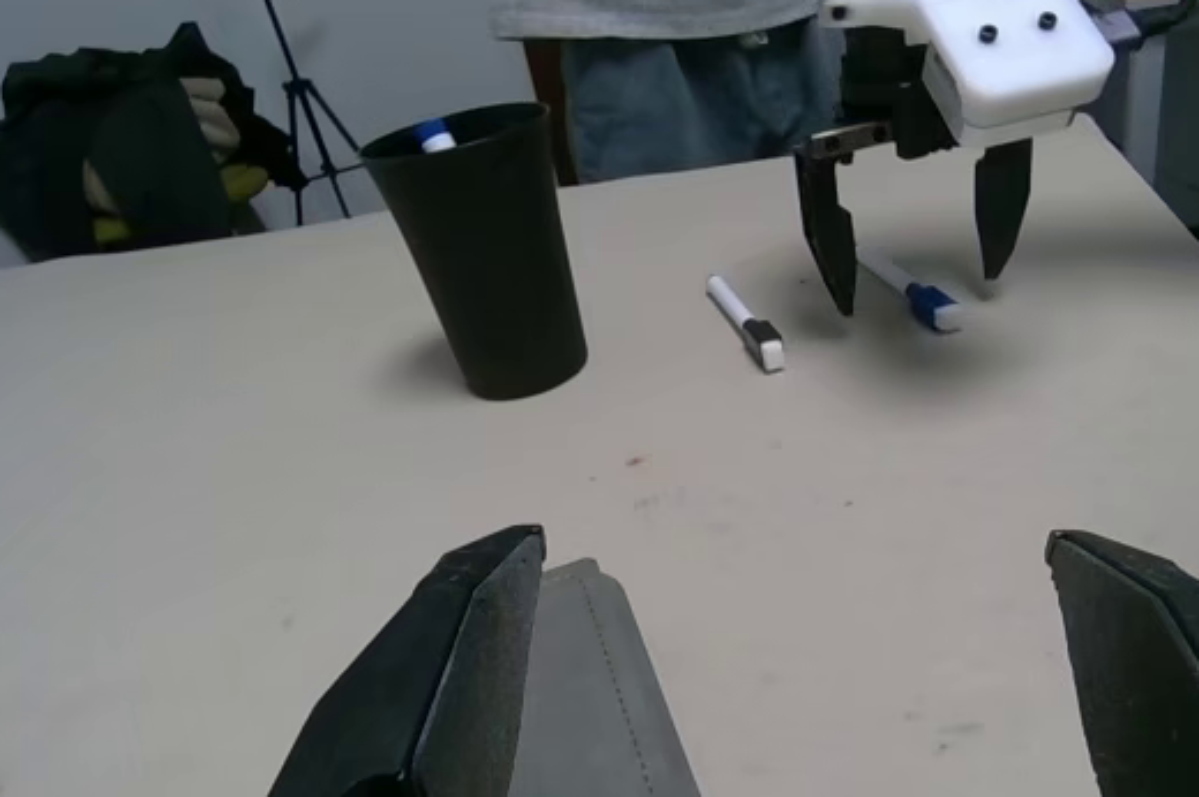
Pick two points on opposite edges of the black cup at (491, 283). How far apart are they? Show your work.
Actual size: about 13.4 cm
Endpoints: (450, 115), (520, 397)
Size in pixels = sqrt((520 - 450)^2 + (397 - 115)^2) = 291 px
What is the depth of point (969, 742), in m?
0.21
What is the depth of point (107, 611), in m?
0.33
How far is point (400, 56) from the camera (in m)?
2.08
